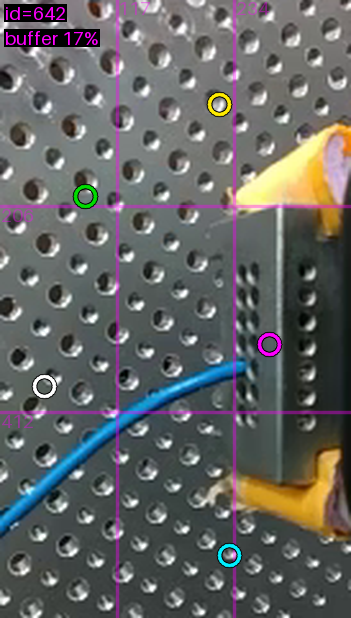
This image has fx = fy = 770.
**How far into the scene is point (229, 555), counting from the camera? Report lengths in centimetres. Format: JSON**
{"estimate_cm": 33.7}

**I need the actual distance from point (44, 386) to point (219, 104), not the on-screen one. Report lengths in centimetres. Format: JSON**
{"estimate_cm": 13.3}

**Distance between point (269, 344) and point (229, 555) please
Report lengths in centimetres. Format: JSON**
{"estimate_cm": 24.7}

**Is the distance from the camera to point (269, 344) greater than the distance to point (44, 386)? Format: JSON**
{"estimate": false}

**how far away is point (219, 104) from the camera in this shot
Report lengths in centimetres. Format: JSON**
{"estimate_cm": 31.8}

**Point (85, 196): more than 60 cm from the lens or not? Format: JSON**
{"estimate": false}

